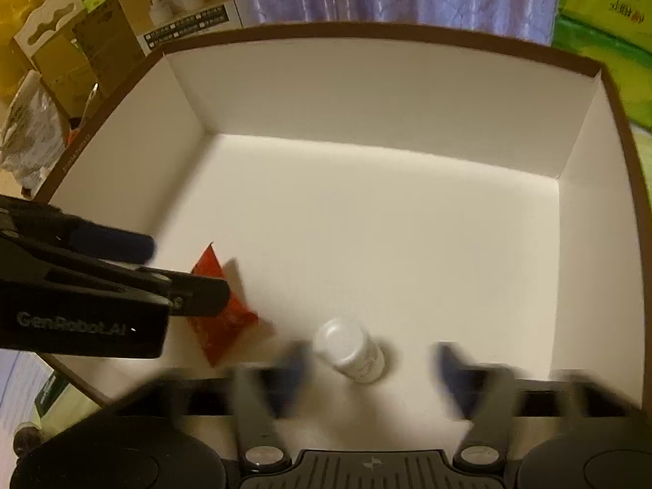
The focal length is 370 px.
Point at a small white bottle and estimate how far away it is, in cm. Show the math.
Location: (341, 341)
Endpoints: (335, 368), (366, 333)
Size in the image = sqrt((366 - 335)^2 + (368 - 333)^2) = 47 px
Actual size: about 2.2 cm
Depth = focal length * actual size / size in the image = 370 * 2.2 / 47 = 17.3 cm
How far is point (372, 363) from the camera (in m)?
0.19
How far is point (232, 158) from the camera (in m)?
0.31
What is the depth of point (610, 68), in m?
0.27
